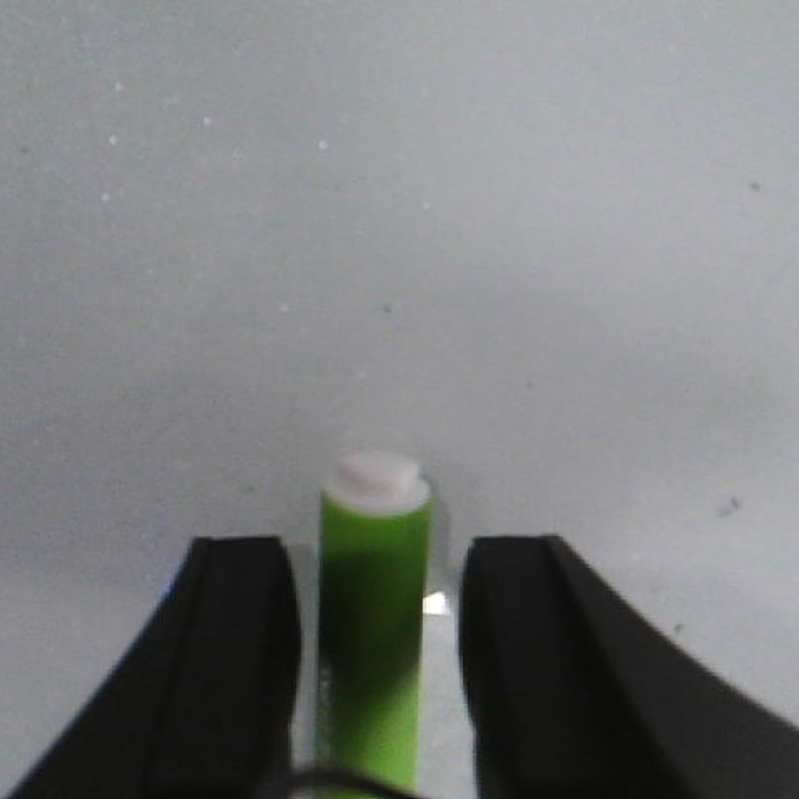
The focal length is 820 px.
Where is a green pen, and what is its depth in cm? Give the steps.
Pixel: (377, 495)
Opposite edges: (320, 618), (421, 620)
Span in the image = √((421 - 320)² + (620 - 618)²) = 101 px
Physical span ≈ 1.4 cm
Depth = focal length × physical span / span in the image = 820 × 1.4 / 101 = 11.4 cm
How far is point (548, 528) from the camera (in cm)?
12.8
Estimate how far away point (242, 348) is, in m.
0.120
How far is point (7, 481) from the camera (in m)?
0.123
